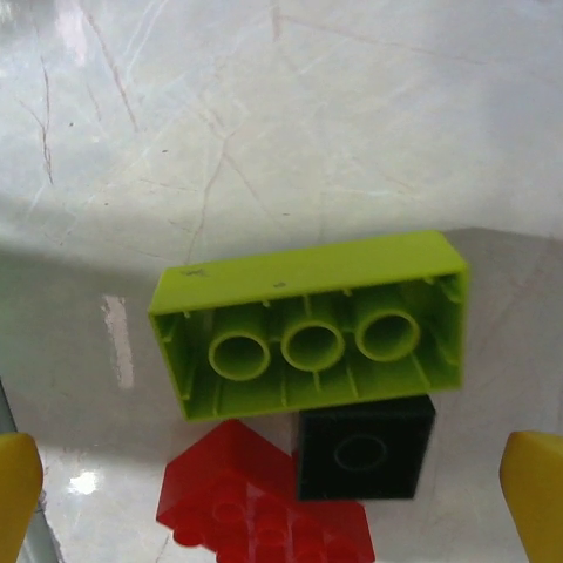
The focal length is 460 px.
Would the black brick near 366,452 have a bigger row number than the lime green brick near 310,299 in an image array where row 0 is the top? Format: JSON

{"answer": "yes"}

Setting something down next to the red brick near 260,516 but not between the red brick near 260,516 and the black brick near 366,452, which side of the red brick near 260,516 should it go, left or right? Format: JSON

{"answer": "left"}

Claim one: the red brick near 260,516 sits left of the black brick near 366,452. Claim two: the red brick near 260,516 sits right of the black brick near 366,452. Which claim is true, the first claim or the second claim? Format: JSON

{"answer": "the first claim"}

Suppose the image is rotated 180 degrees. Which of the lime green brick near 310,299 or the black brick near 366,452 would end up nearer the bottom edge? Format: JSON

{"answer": "the lime green brick"}

